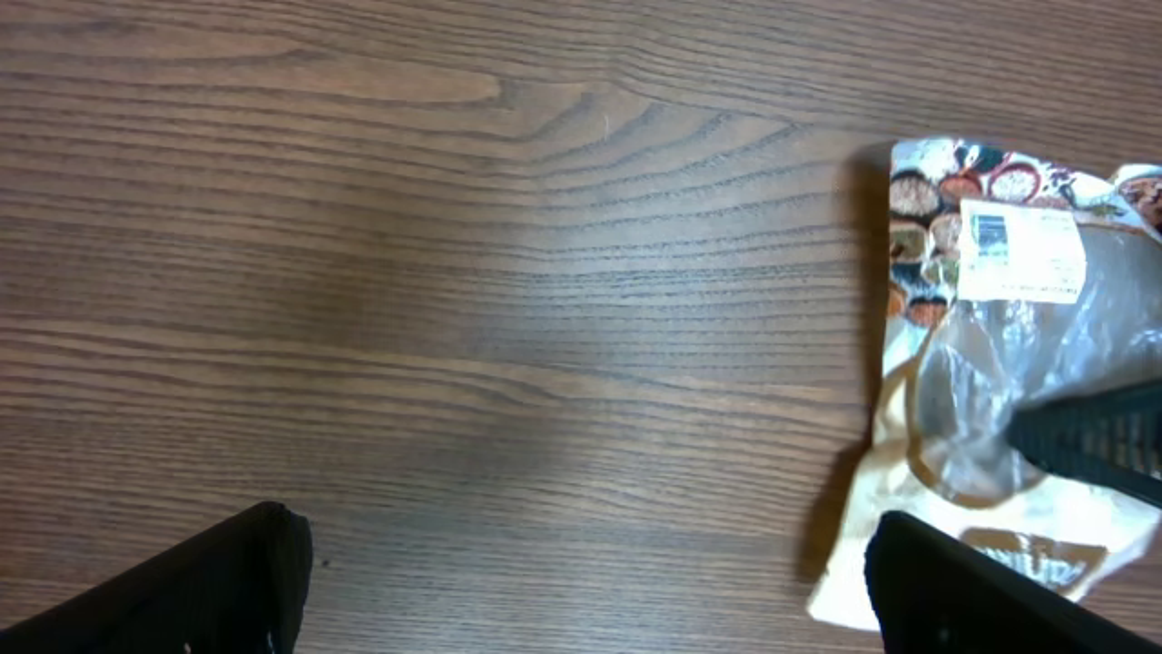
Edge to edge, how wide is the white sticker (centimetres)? 4.1
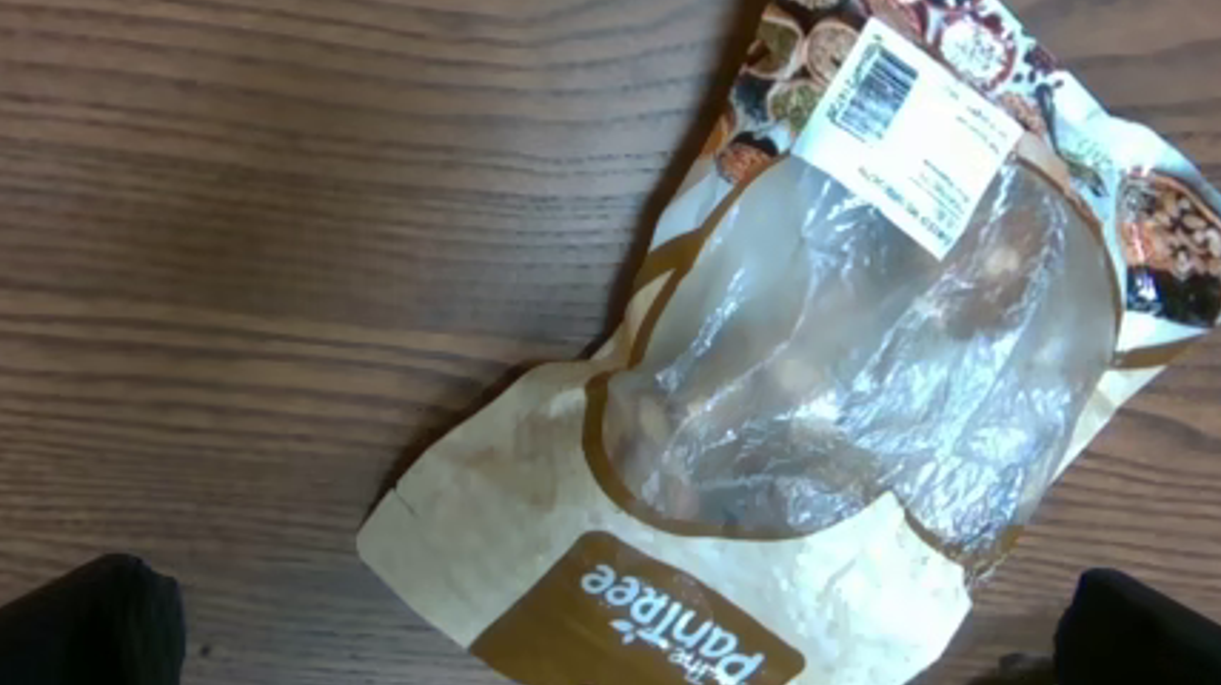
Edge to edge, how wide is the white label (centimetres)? 4.4
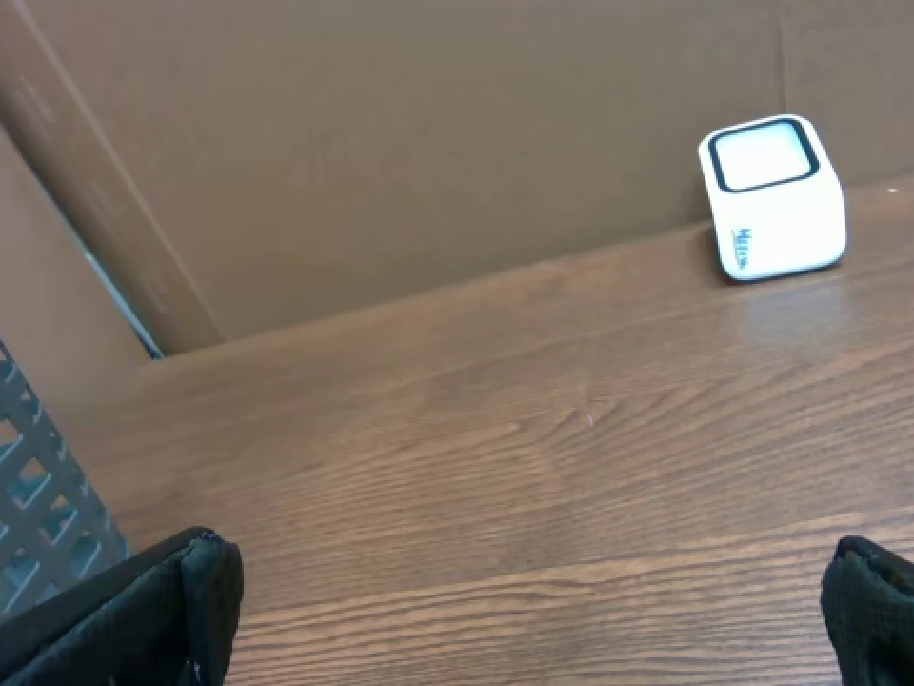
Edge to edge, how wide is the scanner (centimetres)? 9.1
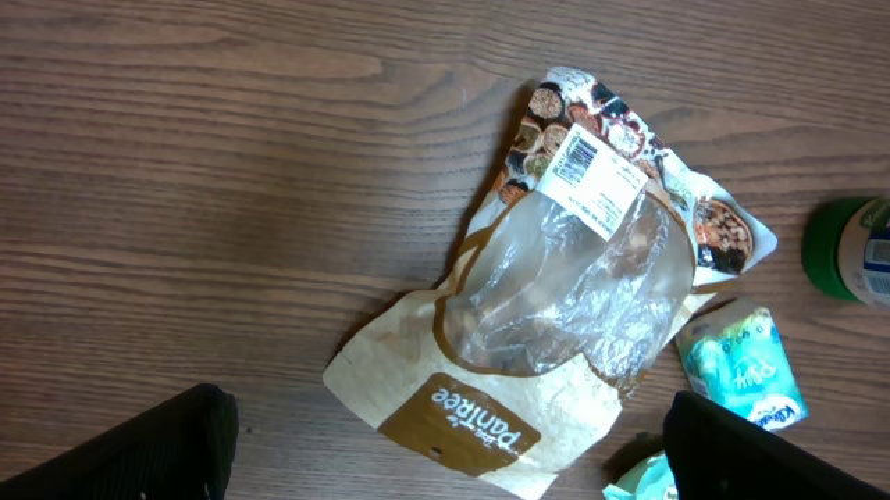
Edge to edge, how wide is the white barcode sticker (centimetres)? 4.5
